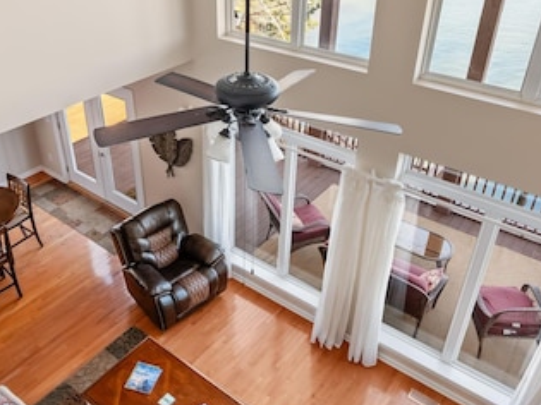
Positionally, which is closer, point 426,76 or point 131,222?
point 426,76

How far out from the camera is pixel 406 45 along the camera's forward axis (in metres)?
3.86

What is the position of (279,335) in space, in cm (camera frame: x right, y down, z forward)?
(7, 137, 554)

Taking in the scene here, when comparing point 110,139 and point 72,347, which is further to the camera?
point 72,347

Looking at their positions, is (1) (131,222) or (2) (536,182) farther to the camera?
(1) (131,222)

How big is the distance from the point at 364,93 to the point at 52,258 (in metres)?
4.44

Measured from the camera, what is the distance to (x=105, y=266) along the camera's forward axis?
631 centimetres

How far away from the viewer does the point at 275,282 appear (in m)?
5.91

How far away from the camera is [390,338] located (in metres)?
5.32

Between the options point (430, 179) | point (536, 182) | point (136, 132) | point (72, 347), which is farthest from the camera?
point (72, 347)

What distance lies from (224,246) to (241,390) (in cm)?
173

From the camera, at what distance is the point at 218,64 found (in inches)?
198

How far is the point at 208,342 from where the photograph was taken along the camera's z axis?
213 inches

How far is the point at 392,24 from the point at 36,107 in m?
2.86

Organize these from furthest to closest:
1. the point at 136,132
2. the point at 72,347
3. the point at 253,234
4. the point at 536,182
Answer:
1. the point at 253,234
2. the point at 72,347
3. the point at 536,182
4. the point at 136,132

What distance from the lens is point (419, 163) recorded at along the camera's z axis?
4.41 metres

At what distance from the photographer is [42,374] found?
195 inches

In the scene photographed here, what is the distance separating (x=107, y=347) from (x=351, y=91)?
3.51m

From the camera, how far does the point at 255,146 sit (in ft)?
7.55

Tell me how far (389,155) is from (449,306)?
5.77ft

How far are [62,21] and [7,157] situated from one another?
4577 mm

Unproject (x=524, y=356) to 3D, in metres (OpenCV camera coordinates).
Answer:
(2.20, 1.32, 4.82)

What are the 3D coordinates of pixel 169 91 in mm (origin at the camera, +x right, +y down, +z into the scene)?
(-1152, -1255, 5612)
